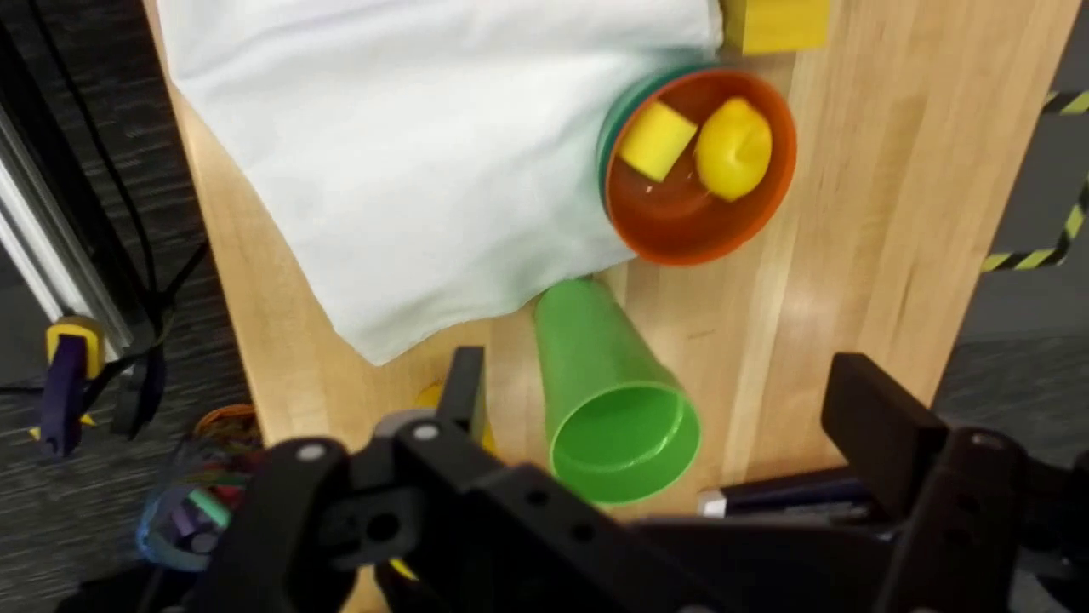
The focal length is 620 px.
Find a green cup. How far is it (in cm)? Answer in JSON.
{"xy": [603, 358], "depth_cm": 37.3}
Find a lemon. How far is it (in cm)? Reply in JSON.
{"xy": [732, 148], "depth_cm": 37.9}
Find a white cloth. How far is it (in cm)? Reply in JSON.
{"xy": [424, 170], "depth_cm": 40.6}
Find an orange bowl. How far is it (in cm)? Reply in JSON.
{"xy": [689, 231], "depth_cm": 43.3}
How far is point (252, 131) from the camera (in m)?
0.373
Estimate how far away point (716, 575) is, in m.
0.085
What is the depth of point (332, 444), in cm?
11.1
